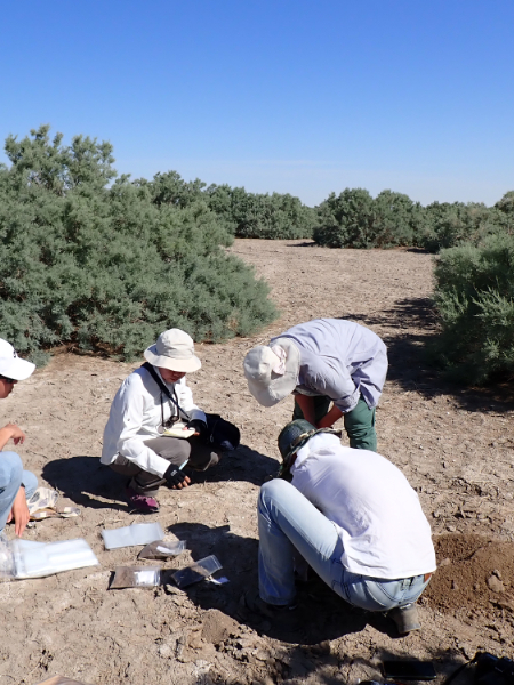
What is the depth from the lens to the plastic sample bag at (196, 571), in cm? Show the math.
Edge pixels: (175, 582), (219, 561)
Real size across the line of sight ≈ 26.8 cm
Apparent size = √((219 - 175)² + (582 - 561)²) = 49 px
Focal length ≈ 620 px
Depth = focal length × real size / apparent size = 620 × 26.8 / 49 = 339.1 cm
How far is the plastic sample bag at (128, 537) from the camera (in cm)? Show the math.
Edge pixels: (103, 539), (163, 531)
Real size across the line of sight ≈ 37.8 cm
Apparent size = √((163 - 103)² + (539 - 531)²) = 61 px
Depth = focal length × real size / apparent size = 620 × 37.8 / 61 = 384.2 cm
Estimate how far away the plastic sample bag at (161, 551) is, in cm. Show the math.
Edge pixels: (141, 550), (184, 550)
Real size across the line of sight ≈ 25.5 cm
Apparent size = 184 - 141 = 43 px
Depth = focal length × real size / apparent size = 620 × 25.5 / 43 = 367.7 cm
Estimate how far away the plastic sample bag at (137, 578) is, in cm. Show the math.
Edge pixels: (113, 577), (160, 577)
Real size across the line of sight ≈ 25.6 cm
Apparent size = 160 - 113 = 47 px
Depth = focal length × real size / apparent size = 620 × 25.6 / 47 = 337.7 cm
